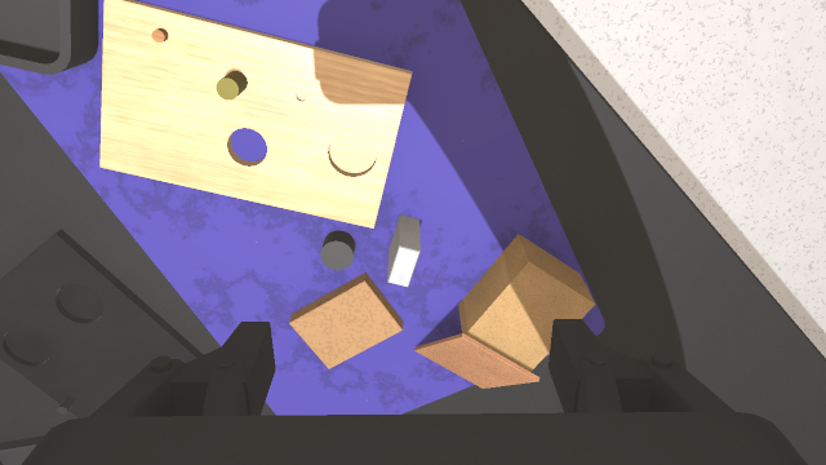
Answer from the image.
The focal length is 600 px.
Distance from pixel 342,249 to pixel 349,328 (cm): 8 cm
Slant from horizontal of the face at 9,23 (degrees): 0°
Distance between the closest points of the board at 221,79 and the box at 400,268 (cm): 2 cm
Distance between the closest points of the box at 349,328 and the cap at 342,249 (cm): 2 cm
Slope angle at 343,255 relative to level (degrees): 1°
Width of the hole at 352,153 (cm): 4 cm
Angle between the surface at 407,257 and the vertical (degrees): 90°
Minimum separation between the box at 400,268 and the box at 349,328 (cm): 3 cm
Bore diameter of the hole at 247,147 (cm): 3 cm
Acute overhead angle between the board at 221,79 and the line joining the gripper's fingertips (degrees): 14°
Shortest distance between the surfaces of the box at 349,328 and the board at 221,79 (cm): 5 cm
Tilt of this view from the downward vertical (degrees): 26°
